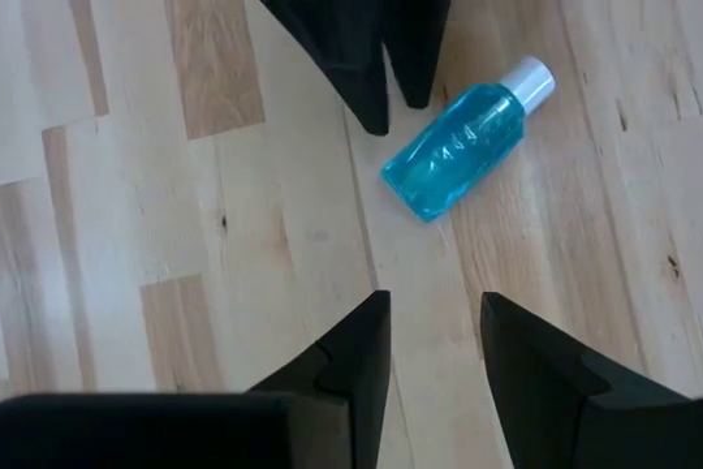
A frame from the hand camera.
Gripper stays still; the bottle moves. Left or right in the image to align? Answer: left
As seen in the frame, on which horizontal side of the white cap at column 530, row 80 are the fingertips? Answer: left
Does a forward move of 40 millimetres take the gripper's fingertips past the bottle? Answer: no
